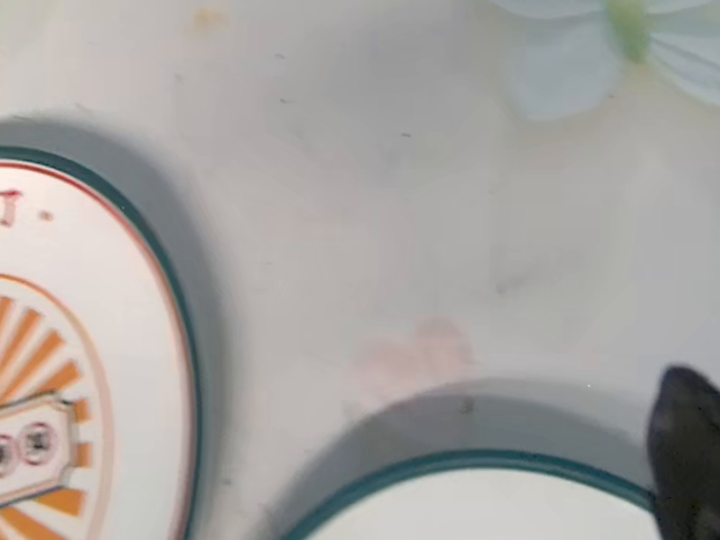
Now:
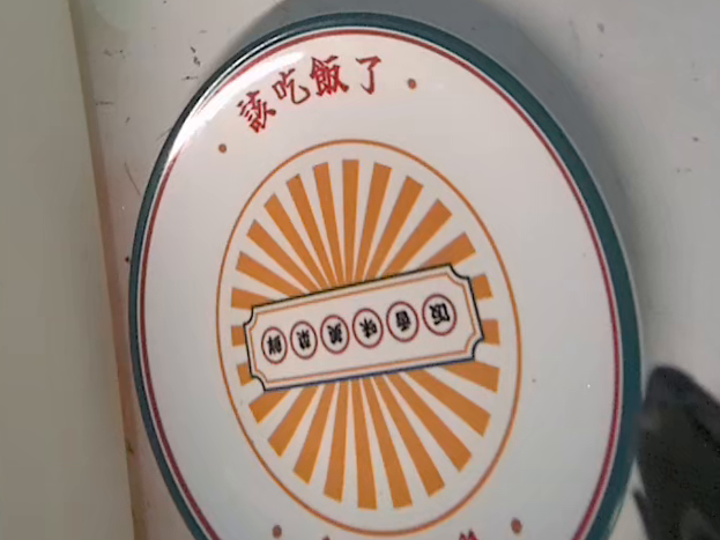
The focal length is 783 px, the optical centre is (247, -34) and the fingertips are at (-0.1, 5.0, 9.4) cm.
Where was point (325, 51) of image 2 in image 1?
out of view
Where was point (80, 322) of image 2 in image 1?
out of view
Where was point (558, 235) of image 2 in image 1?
[155, 352]
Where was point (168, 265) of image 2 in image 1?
out of view
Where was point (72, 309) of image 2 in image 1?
out of view
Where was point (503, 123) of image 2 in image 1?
[122, 251]
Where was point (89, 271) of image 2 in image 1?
out of view
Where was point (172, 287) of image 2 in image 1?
out of view
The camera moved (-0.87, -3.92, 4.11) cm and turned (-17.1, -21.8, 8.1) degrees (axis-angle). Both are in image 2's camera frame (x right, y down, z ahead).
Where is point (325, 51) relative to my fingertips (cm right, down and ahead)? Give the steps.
In image 1: out of view, so can't triangulate
Depth by eye ≈ 28.2 cm
Right of the camera ≈ 2.8 cm
Down from the camera ≈ 2.9 cm
From the fingertips = (right, down, depth) − fingertips = (2.8, 2.9, 28.2) − (-0.1, 5.0, 9.4) = (2.9, -2.1, 18.8) cm
Between the fingers? no
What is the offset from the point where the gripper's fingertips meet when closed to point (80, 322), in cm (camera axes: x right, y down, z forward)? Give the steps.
In image 1: out of view, so can't triangulate
Depth by eye ≈ 29.7 cm
Right of the camera ≈ -6.4 cm
Down from the camera ≈ 12.6 cm
From the fingertips = (right, down, depth) − fingertips = (-6.4, 12.6, 29.7) − (-0.1, 5.0, 9.4) = (-6.3, 7.6, 20.3) cm
Between the fingers? no
